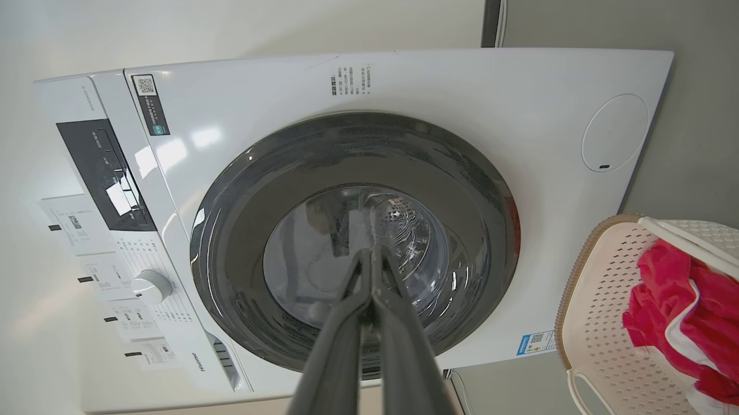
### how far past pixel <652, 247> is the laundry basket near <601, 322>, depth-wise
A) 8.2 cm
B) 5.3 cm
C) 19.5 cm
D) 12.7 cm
A

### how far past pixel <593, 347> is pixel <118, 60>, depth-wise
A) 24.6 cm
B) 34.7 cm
A

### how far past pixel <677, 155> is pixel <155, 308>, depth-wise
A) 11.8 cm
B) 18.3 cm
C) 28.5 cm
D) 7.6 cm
A

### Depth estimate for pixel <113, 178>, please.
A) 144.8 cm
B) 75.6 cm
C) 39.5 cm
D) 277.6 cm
C

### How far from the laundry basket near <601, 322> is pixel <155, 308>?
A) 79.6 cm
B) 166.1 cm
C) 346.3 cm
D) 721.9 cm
A

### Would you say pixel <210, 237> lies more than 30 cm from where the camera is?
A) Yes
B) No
A

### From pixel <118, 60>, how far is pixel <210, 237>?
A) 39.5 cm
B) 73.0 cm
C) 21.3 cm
B

